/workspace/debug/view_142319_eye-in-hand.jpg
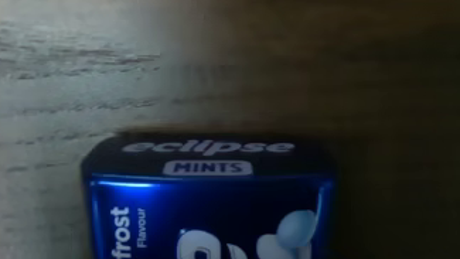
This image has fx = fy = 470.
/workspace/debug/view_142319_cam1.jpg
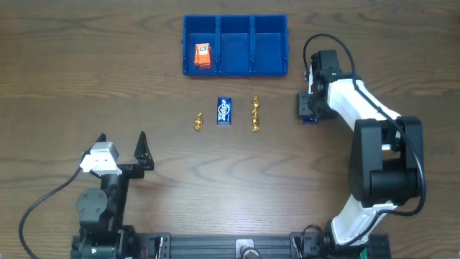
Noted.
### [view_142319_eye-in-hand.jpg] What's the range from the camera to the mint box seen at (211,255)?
7.0 centimeters from the camera.

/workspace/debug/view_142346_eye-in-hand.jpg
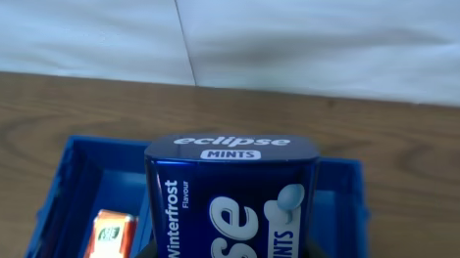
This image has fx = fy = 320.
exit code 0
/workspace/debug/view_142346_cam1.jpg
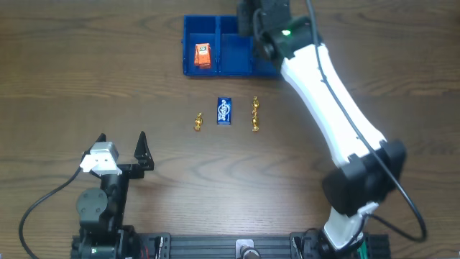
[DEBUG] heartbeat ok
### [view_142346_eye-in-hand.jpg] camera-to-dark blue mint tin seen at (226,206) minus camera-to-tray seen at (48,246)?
Just about -23.4 centimeters.

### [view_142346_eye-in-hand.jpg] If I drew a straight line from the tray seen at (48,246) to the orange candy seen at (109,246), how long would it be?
That's roughly 5.3 centimeters.

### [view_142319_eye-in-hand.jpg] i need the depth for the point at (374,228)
It's 9.4 centimeters away.

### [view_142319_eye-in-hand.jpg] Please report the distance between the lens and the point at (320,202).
Around 6.9 centimeters.

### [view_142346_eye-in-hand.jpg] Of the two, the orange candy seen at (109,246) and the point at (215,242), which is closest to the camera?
The point at (215,242) is closer to the camera.

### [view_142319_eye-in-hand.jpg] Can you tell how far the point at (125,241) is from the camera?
Close to 6.9 centimeters.

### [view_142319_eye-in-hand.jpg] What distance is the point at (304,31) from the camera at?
Roughly 8.4 centimeters from the viewpoint.

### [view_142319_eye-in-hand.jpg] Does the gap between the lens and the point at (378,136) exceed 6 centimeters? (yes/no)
yes

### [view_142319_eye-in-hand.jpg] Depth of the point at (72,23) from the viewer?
The depth is 8.3 centimeters.

